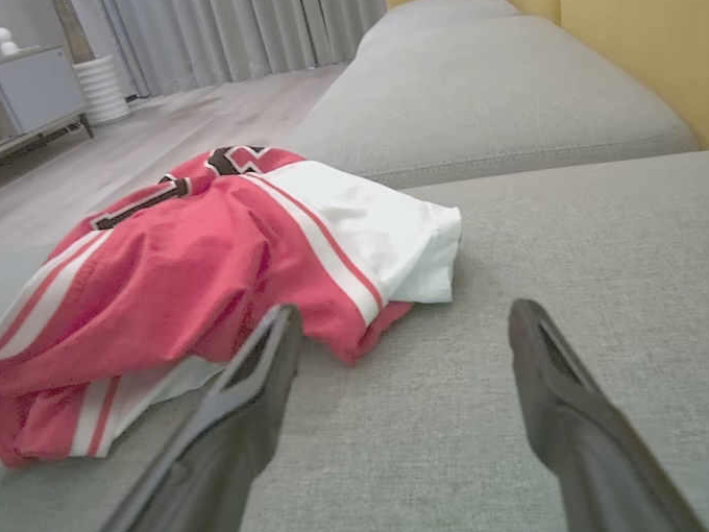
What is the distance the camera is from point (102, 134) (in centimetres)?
301.8

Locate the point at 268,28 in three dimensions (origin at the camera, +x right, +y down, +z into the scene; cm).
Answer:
(-56.8, -158.3, 351.4)

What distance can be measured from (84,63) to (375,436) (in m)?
3.498

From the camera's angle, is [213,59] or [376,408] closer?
[376,408]

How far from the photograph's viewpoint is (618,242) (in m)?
0.290

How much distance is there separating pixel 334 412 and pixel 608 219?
21.7cm

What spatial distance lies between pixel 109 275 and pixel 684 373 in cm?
25.5

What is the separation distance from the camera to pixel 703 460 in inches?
6.66

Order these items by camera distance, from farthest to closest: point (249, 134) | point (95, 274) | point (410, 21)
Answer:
point (249, 134)
point (410, 21)
point (95, 274)

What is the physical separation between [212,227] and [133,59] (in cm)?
402.3

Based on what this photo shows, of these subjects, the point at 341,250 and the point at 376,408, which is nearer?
the point at 376,408

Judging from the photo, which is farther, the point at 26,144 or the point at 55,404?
the point at 26,144

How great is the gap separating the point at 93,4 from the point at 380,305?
4.136 metres

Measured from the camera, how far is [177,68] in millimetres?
3728

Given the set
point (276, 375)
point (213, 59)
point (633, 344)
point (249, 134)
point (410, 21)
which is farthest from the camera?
point (213, 59)

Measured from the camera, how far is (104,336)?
232 mm

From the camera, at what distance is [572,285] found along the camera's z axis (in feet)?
0.865

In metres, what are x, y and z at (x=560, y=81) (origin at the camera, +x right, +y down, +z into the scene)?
(0.298, -0.267, 0.726)

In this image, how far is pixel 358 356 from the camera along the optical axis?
0.248m

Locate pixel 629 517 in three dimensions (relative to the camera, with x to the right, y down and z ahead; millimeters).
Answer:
(36, 33, 63)

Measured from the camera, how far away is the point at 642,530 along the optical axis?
6.1cm

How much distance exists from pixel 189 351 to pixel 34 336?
6.2 centimetres

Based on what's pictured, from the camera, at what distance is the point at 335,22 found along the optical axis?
343.5 cm
